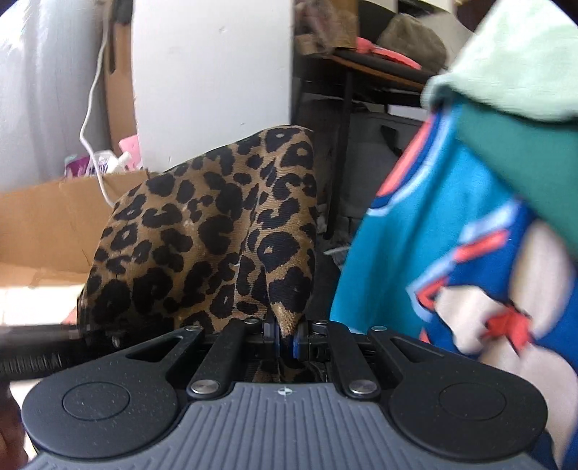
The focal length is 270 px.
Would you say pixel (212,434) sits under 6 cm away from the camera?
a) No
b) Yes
b
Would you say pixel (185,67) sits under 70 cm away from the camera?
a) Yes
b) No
a
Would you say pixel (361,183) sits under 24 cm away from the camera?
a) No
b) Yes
a
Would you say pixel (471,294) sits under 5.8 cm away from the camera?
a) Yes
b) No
b
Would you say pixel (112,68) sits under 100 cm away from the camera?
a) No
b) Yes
b
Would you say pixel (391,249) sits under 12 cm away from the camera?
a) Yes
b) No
b
